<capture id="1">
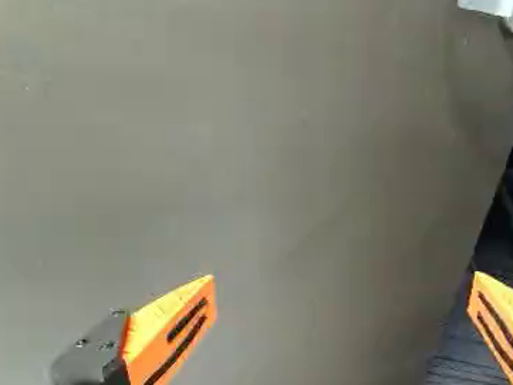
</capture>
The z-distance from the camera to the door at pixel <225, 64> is 31.9 cm.
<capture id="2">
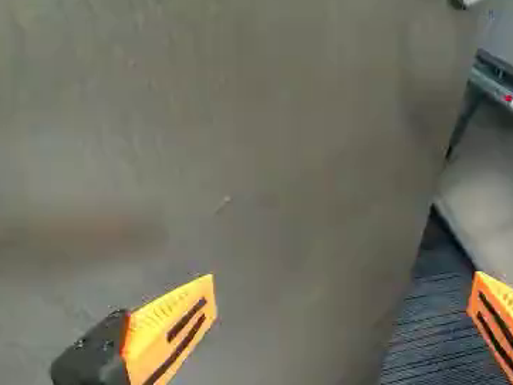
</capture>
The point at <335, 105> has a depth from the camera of 23.6 cm.
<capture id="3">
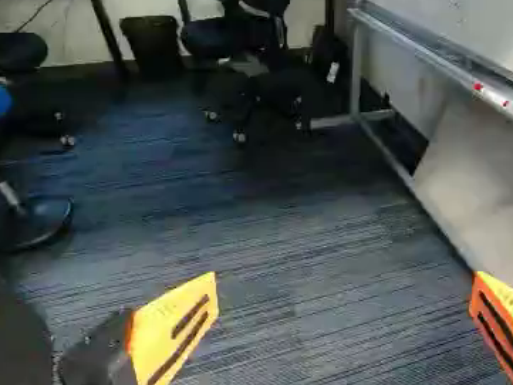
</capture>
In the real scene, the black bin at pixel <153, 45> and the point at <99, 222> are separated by 172.3 cm, point to point.
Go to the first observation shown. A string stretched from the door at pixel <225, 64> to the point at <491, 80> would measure 33.9 cm.
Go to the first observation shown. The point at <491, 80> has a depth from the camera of 39.1 cm.
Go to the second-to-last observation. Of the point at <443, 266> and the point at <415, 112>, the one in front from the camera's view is the point at <415, 112>.
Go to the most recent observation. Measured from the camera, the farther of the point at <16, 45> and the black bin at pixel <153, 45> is the black bin at pixel <153, 45>.
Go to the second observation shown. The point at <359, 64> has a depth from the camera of 23.1 cm.
